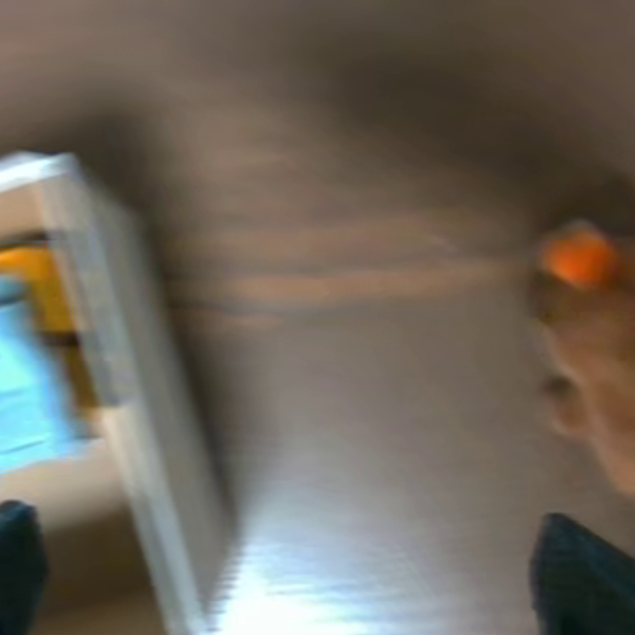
From the image, the width of the orange pompom at pixel (577, 254) is estimated at 0.03 m.
Measured from the camera, the orange pompom at pixel (577, 254) is 0.26 m away.
